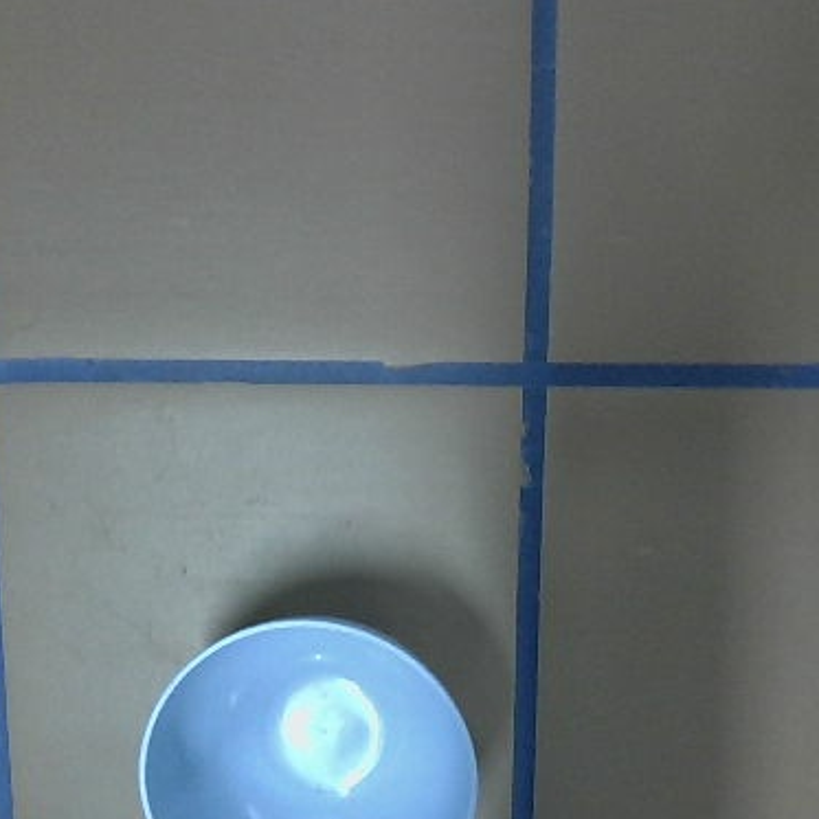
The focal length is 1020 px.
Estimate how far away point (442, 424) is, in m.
0.42
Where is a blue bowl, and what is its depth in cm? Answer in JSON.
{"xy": [306, 760], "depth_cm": 44.6}
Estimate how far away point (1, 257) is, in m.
0.42
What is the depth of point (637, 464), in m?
0.42
